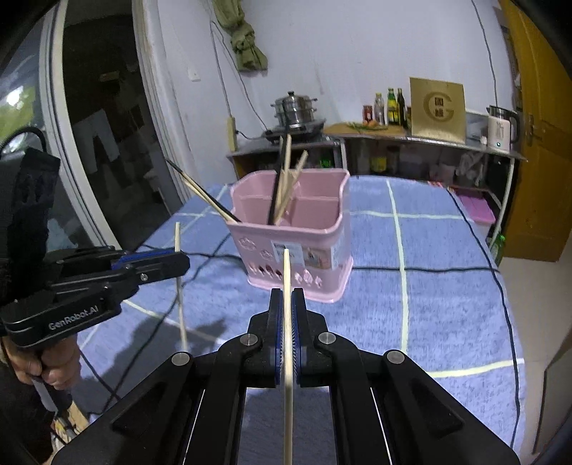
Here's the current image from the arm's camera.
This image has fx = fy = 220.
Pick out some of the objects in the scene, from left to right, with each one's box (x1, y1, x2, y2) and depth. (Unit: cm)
pink plastic box: [228, 169, 353, 303]; 27.1 cm
black stove: [262, 119, 326, 144]; 110.0 cm
glass bottle: [357, 138, 370, 175]; 135.9 cm
glass bottle: [373, 93, 385, 126]; 117.8 cm
glass bottle: [387, 88, 400, 125]; 112.0 cm
glass bottle: [397, 88, 407, 129]; 105.5 cm
gold box: [410, 77, 466, 143]; 70.5 cm

